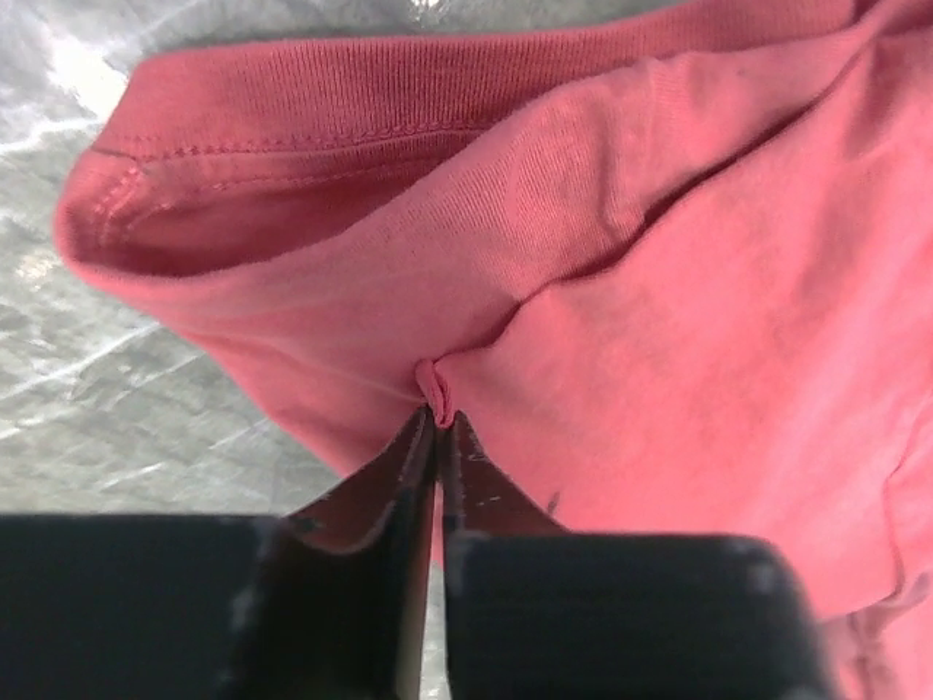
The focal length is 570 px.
[request] Is my end effector aligned on the red cloth seen at column 639, row 239 inside 0.044 m?
[reply] No
[request] Along the viewing direction, how far away is the red cloth seen at column 639, row 239?
[reply] Approx. 0.138 m
